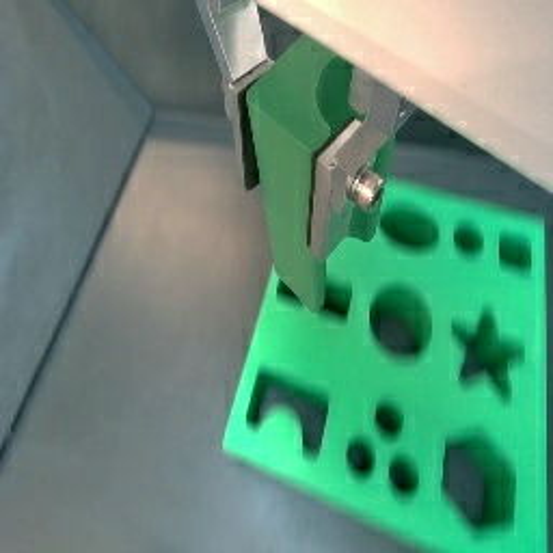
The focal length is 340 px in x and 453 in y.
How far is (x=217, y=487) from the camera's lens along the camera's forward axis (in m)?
0.30

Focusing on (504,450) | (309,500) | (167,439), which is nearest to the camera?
(504,450)

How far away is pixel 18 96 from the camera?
372 millimetres

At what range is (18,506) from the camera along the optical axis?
1.013ft

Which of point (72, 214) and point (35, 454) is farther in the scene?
point (72, 214)

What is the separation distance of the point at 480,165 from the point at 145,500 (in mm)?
446

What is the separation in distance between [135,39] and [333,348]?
1.233 feet

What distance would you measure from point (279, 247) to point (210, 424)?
198 millimetres

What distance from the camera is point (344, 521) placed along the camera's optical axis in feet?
0.92

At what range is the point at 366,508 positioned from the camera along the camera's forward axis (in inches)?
9.43

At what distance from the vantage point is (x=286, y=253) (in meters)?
0.17

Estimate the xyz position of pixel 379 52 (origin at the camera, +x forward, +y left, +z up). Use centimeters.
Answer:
(7.3, -2.4, 3.7)

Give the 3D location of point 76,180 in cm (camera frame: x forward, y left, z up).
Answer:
(39.9, 23.1, 8.6)

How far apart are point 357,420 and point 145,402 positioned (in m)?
0.20

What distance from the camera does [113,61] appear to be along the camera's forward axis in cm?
44.8

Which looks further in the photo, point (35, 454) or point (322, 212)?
point (35, 454)

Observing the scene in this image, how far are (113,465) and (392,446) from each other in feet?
0.82

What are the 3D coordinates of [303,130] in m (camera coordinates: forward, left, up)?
(0.115, -0.011, 0.037)

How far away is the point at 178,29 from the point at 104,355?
0.29 metres

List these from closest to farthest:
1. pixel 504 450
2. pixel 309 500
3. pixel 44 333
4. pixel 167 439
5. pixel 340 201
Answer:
pixel 340 201 < pixel 504 450 < pixel 309 500 < pixel 167 439 < pixel 44 333

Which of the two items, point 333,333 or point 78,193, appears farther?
point 78,193

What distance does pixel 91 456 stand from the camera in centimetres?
31.9

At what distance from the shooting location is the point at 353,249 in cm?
31.4
